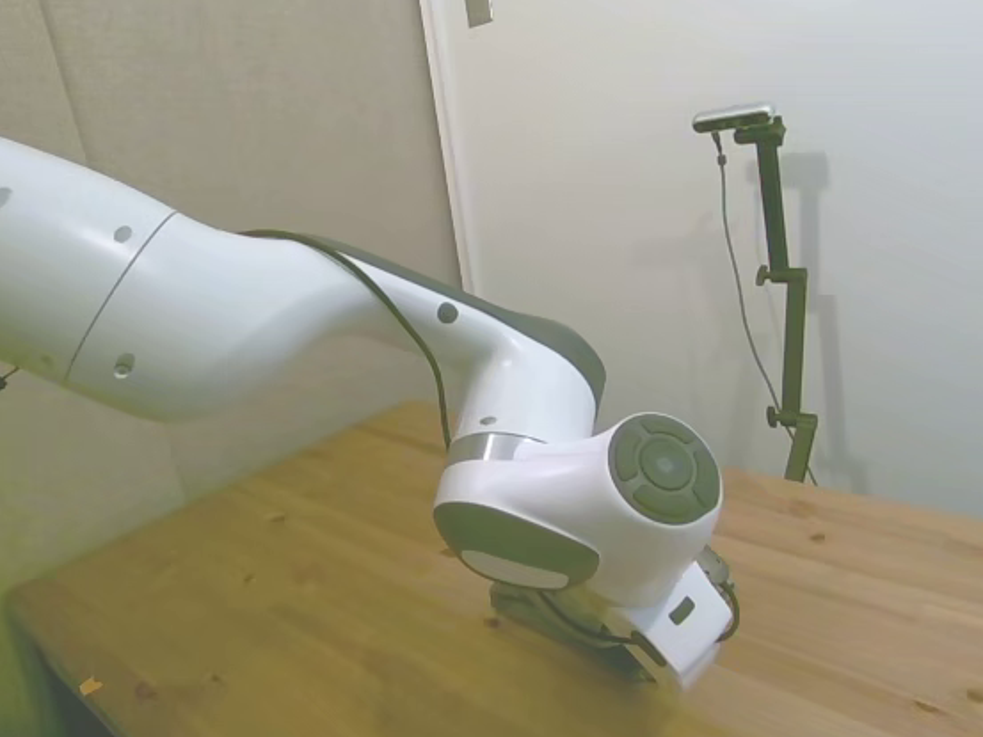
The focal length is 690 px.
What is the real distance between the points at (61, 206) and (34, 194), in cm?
1.2
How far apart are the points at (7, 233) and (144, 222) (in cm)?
5.6
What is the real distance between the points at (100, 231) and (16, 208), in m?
0.03
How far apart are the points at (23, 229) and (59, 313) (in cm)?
4.0
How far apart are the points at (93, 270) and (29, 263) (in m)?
0.03
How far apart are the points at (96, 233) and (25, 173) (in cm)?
4.3
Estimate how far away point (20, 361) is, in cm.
33.8
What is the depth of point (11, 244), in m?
0.31
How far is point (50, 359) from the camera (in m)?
0.33
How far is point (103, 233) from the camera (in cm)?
33.0
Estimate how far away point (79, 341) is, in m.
0.33
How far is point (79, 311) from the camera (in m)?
0.32
